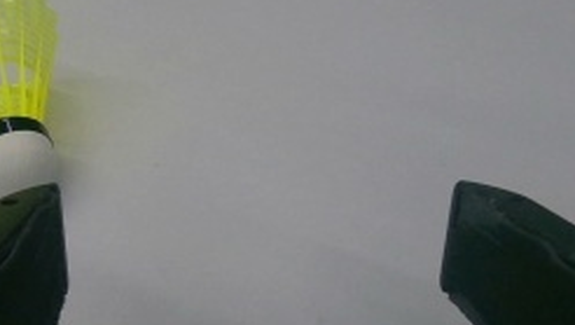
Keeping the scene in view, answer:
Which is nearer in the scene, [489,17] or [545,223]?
[545,223]

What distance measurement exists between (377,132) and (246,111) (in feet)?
0.172

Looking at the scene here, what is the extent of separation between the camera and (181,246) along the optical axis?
0.157m

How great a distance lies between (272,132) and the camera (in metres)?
0.200

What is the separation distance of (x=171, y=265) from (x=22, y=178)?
0.056m

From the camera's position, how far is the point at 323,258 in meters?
0.158

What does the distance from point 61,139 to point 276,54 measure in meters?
0.106

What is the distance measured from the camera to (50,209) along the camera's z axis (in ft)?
0.277

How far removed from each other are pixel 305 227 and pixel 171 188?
0.048 m

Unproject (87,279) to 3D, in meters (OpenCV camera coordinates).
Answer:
(-0.060, 0.035, 0.146)

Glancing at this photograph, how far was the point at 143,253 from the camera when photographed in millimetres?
155

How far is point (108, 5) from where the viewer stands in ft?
0.905

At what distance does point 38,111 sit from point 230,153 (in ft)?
0.232

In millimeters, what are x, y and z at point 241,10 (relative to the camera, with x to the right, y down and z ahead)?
(-25, -81, 273)

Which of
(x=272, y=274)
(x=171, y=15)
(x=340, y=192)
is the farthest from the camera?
(x=171, y=15)

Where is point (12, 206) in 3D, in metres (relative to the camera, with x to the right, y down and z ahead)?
(-0.047, 0.008, 0.081)

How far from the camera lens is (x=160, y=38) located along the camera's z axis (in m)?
0.250

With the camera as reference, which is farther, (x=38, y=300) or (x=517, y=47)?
(x=517, y=47)

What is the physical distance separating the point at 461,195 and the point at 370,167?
9.3cm

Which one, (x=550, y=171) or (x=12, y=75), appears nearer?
(x=12, y=75)

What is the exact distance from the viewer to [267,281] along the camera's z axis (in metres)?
0.150

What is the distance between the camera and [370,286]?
151 mm

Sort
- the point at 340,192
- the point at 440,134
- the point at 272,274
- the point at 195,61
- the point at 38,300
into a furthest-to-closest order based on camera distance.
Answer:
1. the point at 195,61
2. the point at 440,134
3. the point at 340,192
4. the point at 272,274
5. the point at 38,300
